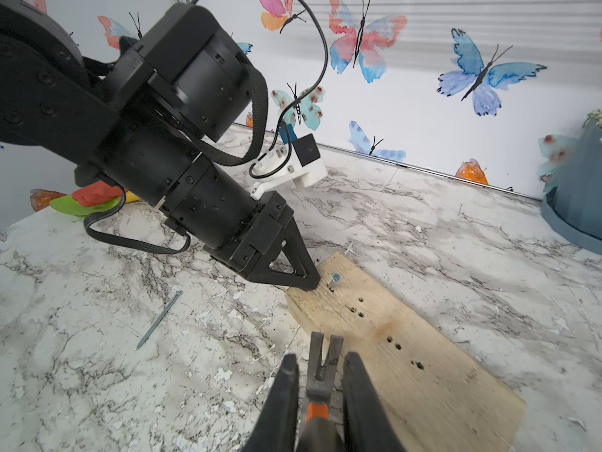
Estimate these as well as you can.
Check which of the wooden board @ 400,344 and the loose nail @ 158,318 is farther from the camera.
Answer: The loose nail is further.
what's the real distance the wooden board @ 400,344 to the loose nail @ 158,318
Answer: It's about 26.3cm.
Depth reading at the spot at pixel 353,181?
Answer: The camera is 46.3cm from the spot at pixel 353,181.
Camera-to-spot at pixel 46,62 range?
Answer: Its depth is about 11.7cm.
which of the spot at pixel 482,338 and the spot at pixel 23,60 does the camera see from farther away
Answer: The more distant is the spot at pixel 482,338.
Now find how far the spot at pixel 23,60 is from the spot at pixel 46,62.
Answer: About 0.7cm, straight-line.
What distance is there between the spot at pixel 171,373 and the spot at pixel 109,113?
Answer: Roughly 22.8cm in a straight line.
